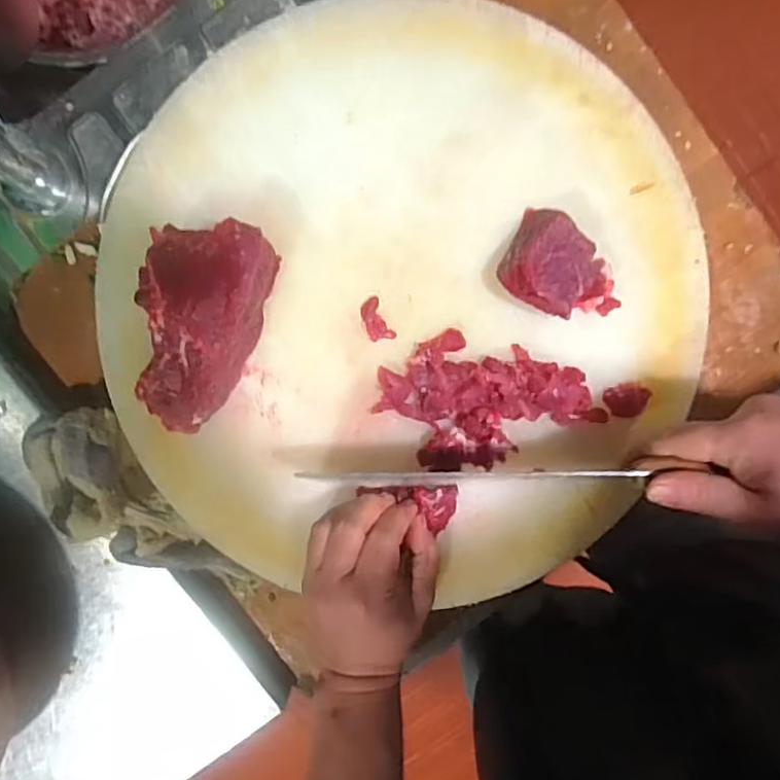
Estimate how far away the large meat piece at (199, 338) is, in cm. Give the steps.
Endpoints: (229, 218), (168, 431)
Real span ≈ 14.2 cm
Span in pixels = sqrt((229 - 168)^2 + (431 - 218)^2) = 222 px
Focal length ≈ 630 px
Distance from the camera = focal length * real span / span in pixels = 630 * 14.2 / 222 = 40.3 cm
